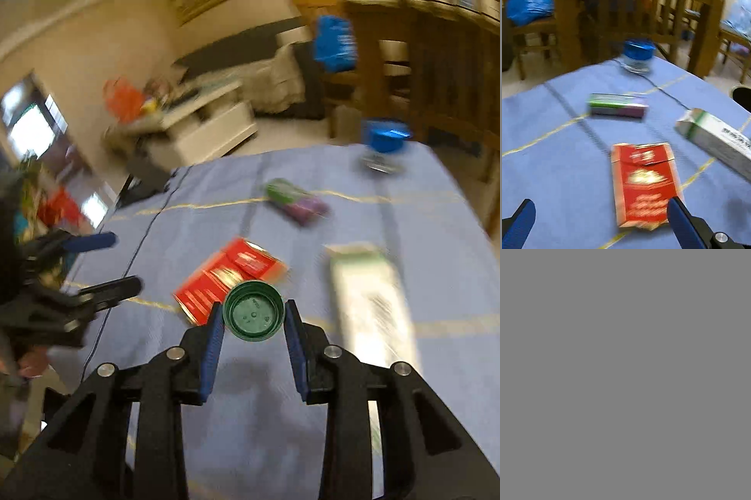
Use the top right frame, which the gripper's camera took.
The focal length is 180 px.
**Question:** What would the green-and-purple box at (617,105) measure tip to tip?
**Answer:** 3.2 in or so.

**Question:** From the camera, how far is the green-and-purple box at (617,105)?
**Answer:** Its depth is about 9.6 in.

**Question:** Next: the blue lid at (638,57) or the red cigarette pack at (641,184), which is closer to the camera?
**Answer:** The red cigarette pack, it seems.

